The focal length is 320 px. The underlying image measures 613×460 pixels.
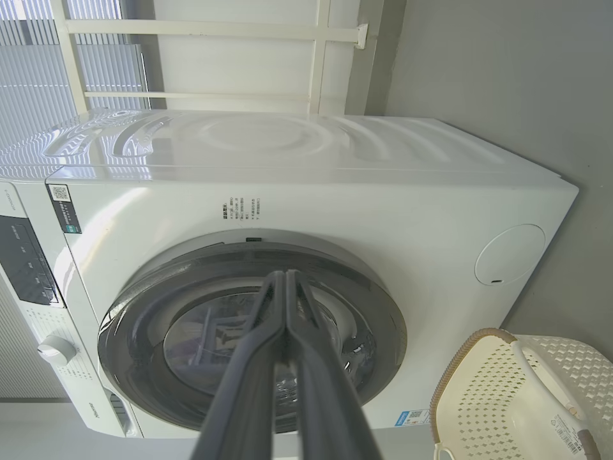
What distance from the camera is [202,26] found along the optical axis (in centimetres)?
78.9

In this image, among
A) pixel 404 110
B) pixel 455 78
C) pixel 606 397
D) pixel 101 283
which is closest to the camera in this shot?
pixel 606 397

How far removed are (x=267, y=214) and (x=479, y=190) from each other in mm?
246

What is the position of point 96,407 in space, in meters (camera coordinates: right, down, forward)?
(-0.398, 0.339, 0.547)

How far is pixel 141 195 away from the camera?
33.4cm

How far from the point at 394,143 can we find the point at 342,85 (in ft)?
1.941

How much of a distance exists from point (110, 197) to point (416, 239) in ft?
1.214

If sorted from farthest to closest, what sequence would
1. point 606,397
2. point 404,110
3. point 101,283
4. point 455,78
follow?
point 404,110
point 455,78
point 101,283
point 606,397

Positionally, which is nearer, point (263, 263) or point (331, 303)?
point (263, 263)

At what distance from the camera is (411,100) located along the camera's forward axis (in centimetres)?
81.7

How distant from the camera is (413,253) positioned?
0.417 m

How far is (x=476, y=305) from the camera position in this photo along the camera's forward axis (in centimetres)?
48.6

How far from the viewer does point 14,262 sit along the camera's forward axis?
372 mm

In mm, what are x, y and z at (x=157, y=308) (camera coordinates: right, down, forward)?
(-193, 103, 388)

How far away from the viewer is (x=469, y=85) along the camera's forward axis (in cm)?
61.8

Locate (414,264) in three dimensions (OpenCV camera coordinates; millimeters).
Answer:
(144, 46, 429)

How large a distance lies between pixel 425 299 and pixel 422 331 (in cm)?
7.3

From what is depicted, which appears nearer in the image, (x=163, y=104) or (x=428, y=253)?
(x=428, y=253)

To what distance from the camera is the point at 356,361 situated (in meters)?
0.490

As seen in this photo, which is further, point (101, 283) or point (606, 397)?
point (101, 283)

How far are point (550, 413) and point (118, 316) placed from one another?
2.089ft

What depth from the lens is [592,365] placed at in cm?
35.6

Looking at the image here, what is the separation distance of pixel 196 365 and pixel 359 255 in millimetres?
330
